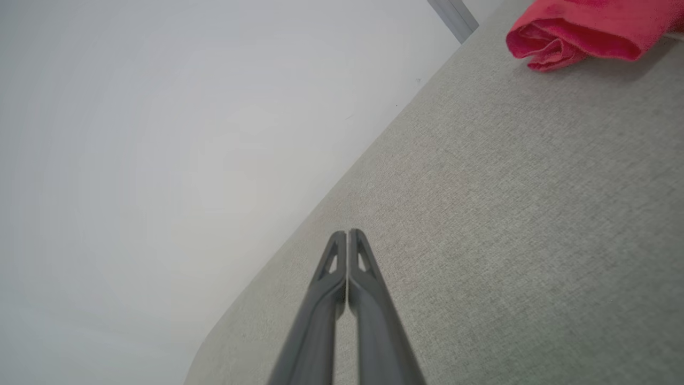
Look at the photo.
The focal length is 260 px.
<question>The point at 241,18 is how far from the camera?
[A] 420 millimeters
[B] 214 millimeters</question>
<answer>A</answer>
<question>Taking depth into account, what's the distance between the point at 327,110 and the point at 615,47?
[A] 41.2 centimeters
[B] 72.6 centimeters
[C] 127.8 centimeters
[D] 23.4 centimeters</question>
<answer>A</answer>
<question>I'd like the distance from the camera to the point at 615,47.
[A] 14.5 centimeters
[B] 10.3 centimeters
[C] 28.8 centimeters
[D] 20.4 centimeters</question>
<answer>A</answer>
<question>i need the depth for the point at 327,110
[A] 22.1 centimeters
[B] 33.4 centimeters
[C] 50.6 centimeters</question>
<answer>C</answer>
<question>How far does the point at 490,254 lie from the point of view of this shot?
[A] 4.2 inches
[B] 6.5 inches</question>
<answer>B</answer>
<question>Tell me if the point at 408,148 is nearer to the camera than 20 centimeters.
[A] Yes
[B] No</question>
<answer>B</answer>
